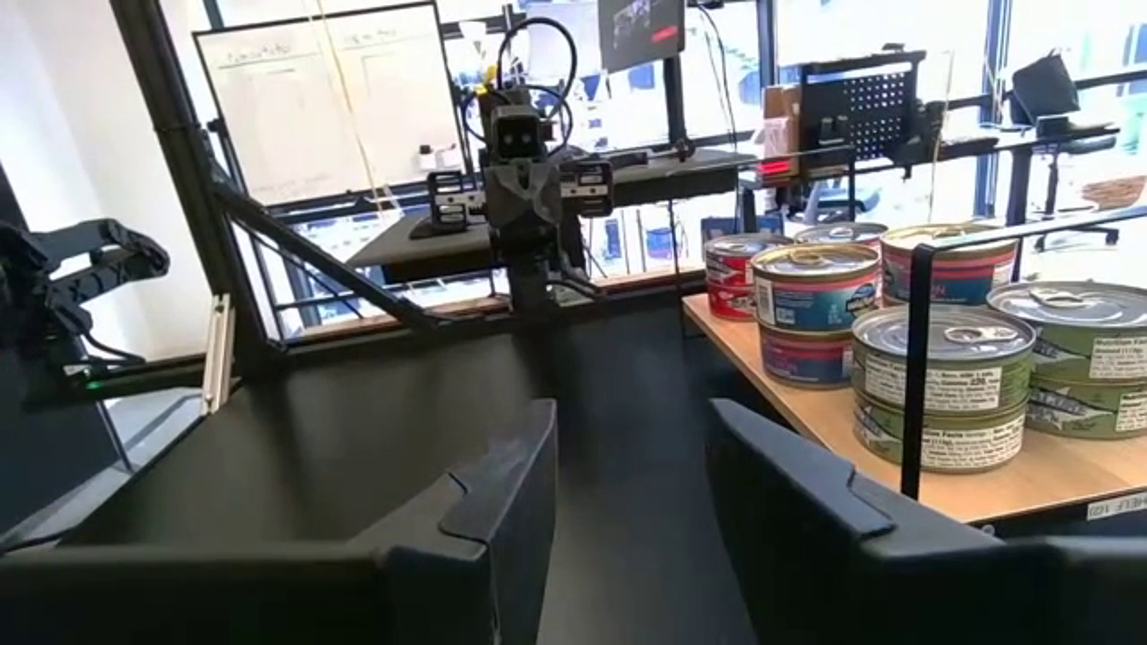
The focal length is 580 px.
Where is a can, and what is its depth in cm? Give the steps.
Position in the image: (818, 278)
Edges: (754, 291), (874, 286)
Span in the image = sqrt((874 - 754)^2 + (291 - 286)^2) = 120 px
True span ≈ 7.6 cm
Distance = focal length * true span / span in the image = 580 * 7.6 / 120 = 36.7 cm
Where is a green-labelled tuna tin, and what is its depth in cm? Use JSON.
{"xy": [1085, 314], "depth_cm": 30.1}
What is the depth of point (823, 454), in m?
0.081
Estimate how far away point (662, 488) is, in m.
0.386
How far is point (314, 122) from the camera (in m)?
1.824
